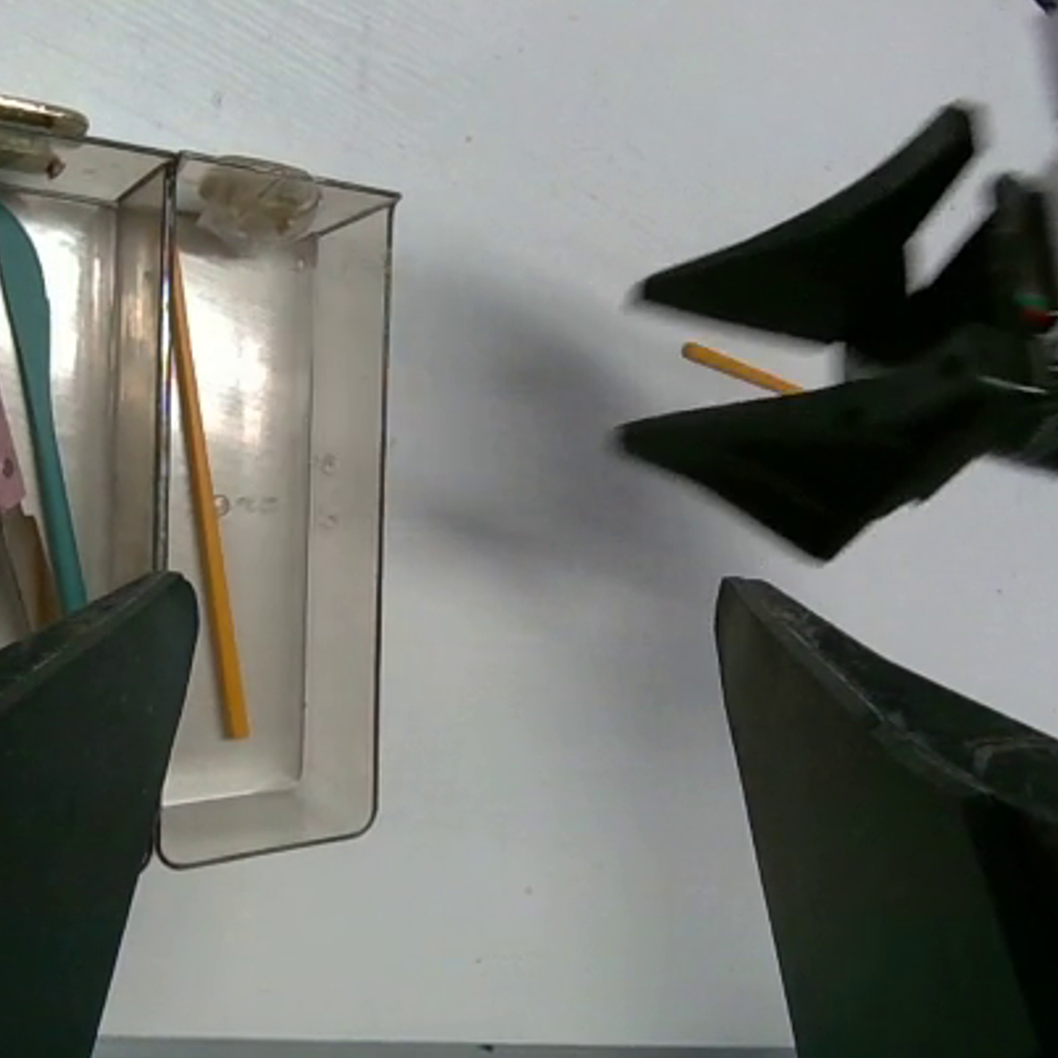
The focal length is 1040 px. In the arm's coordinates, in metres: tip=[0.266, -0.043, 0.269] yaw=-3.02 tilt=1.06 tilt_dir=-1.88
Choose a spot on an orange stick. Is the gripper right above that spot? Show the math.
Orange stick: at (206, 532)
Spot straight below the gripper: (43, 550)
Offset right in the image ≈ 0.056 m
Offset up in the image ≈ 0.006 m
Image right, in the arm's axes = (cos(yaw), sin(yaw)) = (cos(-3.02), sin(-3.02)) = (-0.993, -0.121)
Image up, in the arm's axes = (-sin(yaw), cos(yaw)) = (0.121, -0.993)
Move = offset right × image right + offset up × image up = 0.056 × (-0.993, -0.121) + 0.006 × (0.121, -0.993) = (-0.055, -0.013) m
New position = tip + move = (0.266, -0.043) + (-0.055, -0.013) = (0.211, -0.056) m
Length of the move = √((-0.055)² + (-0.013)²) = 0.057 m
Lined up (within 0.02 m)? 0.057 ≥ 0.02, so no
